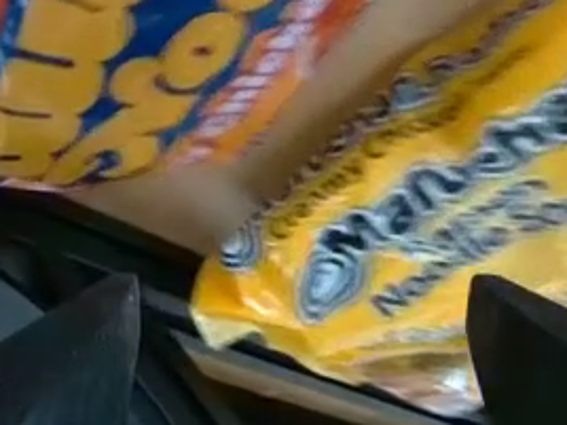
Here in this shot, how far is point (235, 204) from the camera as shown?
19.0cm

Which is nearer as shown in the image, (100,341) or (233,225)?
(100,341)

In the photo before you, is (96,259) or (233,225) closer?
(96,259)

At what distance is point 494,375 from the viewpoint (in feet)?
0.33

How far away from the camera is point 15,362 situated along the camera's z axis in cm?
7.3

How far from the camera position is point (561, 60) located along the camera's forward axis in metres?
0.15

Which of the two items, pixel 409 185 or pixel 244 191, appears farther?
pixel 244 191

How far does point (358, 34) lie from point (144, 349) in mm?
90

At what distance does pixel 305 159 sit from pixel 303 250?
31 millimetres

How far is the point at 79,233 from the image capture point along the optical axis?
0.17m

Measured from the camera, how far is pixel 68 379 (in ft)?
0.24

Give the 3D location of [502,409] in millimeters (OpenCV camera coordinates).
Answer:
(30, 27, 97)

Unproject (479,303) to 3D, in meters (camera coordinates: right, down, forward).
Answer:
(0.029, 0.013, 0.105)

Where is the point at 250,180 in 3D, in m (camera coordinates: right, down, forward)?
(-0.009, -0.009, 0.185)

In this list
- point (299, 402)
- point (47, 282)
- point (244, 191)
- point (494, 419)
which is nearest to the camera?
point (494, 419)

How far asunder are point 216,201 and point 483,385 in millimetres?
101

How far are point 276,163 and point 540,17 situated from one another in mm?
73

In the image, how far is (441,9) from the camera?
0.532 feet

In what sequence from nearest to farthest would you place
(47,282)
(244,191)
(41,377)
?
(41,377) < (47,282) < (244,191)

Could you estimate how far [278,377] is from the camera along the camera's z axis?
0.783 ft

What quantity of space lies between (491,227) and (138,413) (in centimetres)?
9.4

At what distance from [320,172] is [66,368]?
0.328 ft

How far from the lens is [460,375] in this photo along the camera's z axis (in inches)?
8.20
